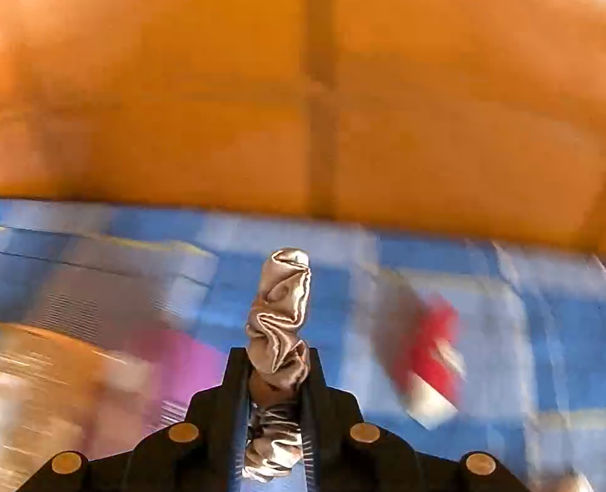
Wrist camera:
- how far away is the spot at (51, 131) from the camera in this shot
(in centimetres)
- 42.5 centimetres
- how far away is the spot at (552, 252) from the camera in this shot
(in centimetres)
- 43.3 centimetres
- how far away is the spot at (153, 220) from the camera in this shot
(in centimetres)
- 46.0 centimetres
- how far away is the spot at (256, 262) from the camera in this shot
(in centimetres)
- 41.0 centimetres
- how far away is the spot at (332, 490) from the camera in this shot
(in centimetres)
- 6.5 centimetres
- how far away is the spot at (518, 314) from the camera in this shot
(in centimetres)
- 36.1 centimetres
